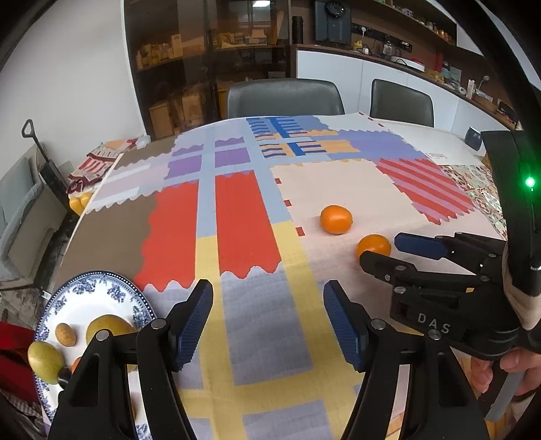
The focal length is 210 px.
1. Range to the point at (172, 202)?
27.1 cm, roughly.
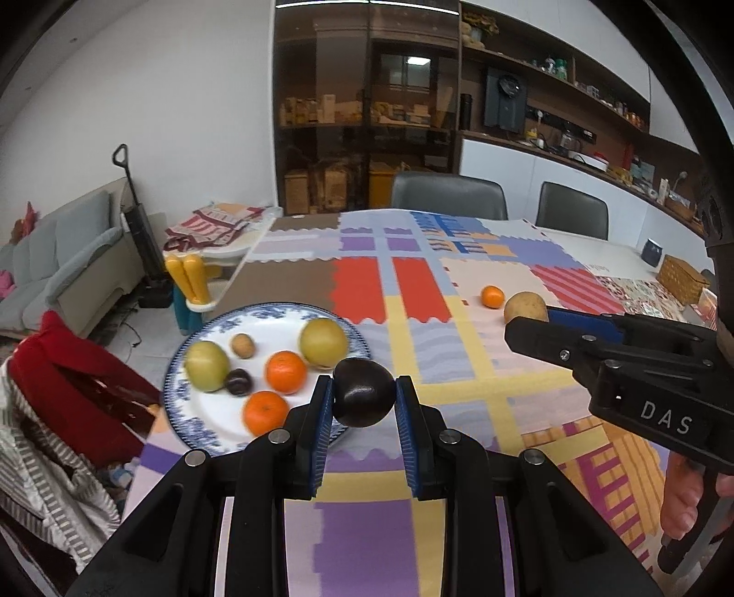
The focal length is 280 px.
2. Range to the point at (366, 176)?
119.6 cm, roughly.
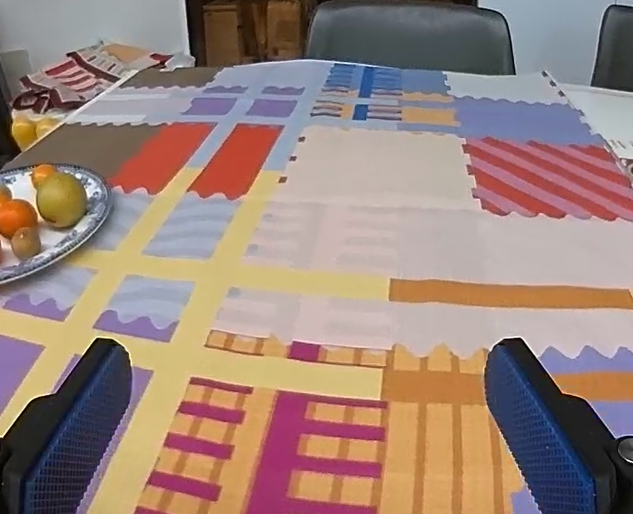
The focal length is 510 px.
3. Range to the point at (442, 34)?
81.7 cm, roughly.
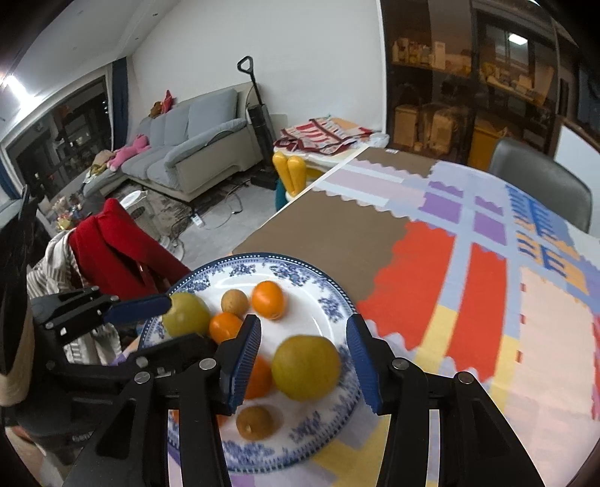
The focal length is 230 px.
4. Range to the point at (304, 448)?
12.0 cm, roughly.
